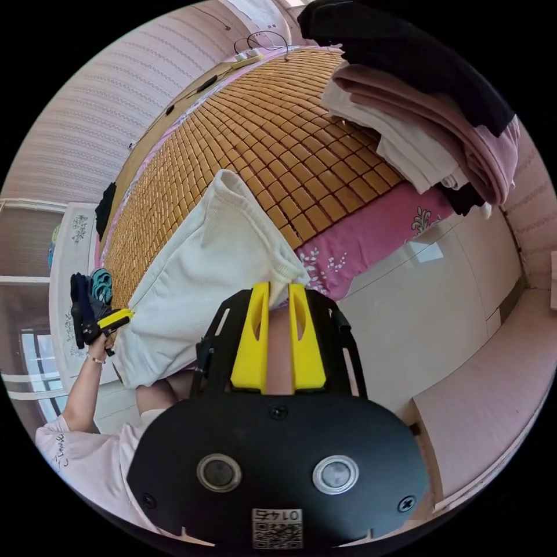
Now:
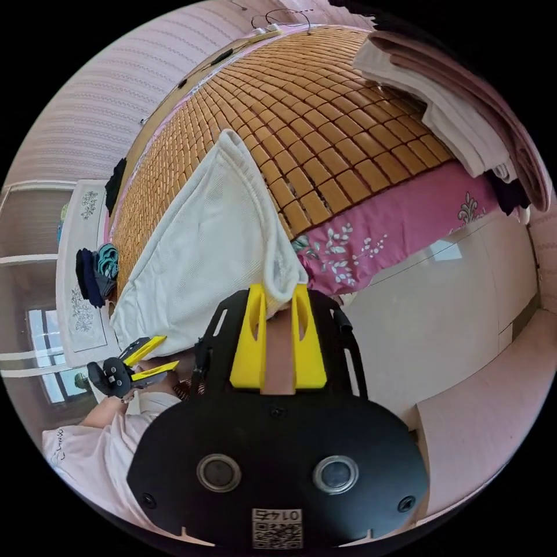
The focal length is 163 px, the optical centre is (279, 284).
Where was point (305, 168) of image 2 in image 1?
[281, 205]
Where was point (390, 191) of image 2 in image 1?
[346, 219]
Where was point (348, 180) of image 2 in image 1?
[314, 214]
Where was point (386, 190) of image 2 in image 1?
[343, 219]
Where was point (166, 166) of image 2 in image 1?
[160, 196]
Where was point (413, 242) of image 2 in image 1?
[370, 256]
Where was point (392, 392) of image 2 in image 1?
[387, 392]
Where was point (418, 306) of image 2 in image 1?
[400, 308]
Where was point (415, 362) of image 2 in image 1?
[405, 360]
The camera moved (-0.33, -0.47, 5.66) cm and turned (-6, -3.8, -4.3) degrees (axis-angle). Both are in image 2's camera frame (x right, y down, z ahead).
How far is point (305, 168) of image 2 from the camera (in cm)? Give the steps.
Same point in image 1: (281, 205)
Lens distortion: too large to triangulate
Depth by eye: about 17.4 cm
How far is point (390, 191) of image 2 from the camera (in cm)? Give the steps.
Same point in image 1: (346, 219)
Lens distortion: too large to triangulate
Depth by eye: about 13.5 cm
